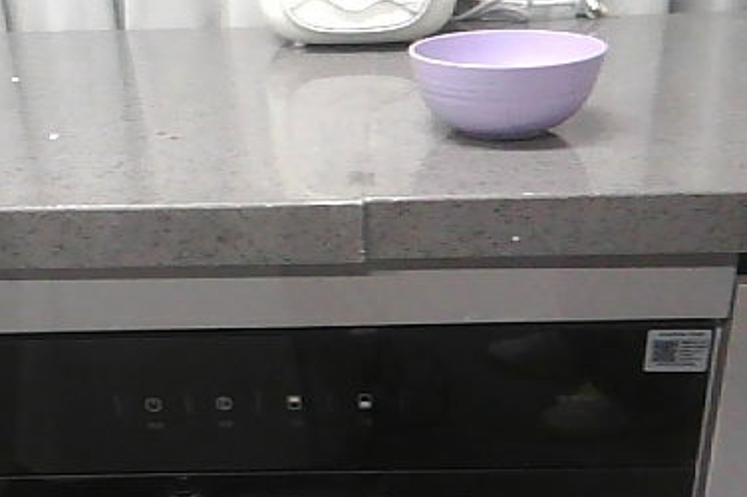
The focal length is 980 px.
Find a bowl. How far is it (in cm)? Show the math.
Location: (497, 84)
Opposite edges: (418, 84), (593, 84)
Size in the image = 593 - 418 = 175 px
Physical size ≈ 11.6 cm
Depth = focal length · physical size / size in the image = 980 · 11.6 / 175 = 65.0 cm
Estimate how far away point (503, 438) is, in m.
0.664
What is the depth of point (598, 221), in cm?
58.5
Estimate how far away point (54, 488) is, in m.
0.696
